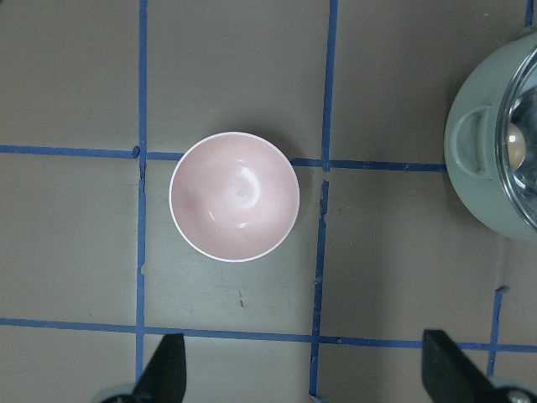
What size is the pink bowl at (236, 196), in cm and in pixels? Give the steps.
Real size ≈ 15.0 cm
Edge pixels: (169, 196), (299, 196)
Size in the image = 299 - 169 = 130 px
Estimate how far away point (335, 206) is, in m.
0.511
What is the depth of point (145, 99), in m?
0.502
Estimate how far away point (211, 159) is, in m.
0.480
